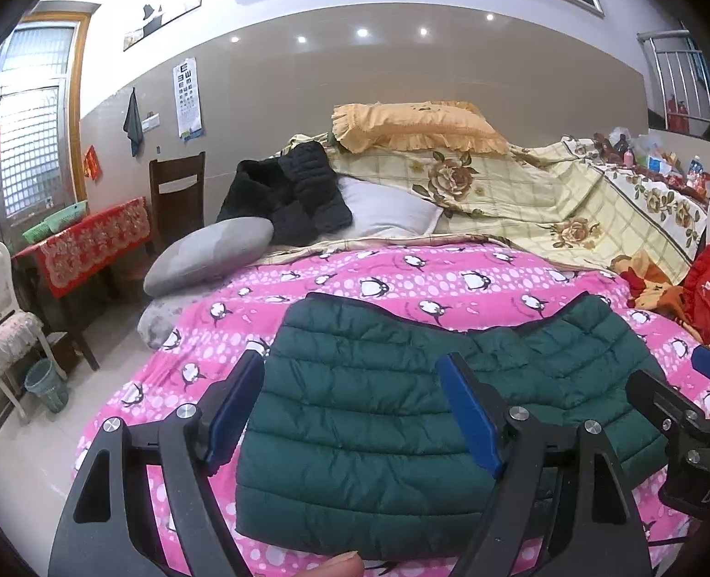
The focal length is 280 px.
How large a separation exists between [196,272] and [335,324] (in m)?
0.558

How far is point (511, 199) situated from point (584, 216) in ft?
1.102

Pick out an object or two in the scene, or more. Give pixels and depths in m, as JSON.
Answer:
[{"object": "pink penguin blanket", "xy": [401, 271], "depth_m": 0.536}, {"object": "floral quilt", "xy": [538, 202], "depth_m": 0.940}]

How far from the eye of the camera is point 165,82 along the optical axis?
1.079 m

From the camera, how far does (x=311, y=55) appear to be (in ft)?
3.418

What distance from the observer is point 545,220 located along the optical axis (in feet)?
3.021

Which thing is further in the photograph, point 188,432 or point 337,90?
point 337,90

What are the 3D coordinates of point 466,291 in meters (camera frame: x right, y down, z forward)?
(0.198, 0.005, 0.475)

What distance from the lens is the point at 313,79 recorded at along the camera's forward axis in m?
1.107

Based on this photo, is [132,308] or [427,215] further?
[132,308]

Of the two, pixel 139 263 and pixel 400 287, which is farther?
pixel 139 263

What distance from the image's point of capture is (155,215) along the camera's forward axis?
0.940 m

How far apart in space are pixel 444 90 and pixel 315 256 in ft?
3.559

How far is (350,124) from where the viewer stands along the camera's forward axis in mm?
911

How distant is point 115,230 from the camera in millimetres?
1203

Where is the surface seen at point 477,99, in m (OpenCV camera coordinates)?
(0.605, -0.925, 1.064)

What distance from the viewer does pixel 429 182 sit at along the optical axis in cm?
98.2

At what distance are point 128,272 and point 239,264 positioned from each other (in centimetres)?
133.6
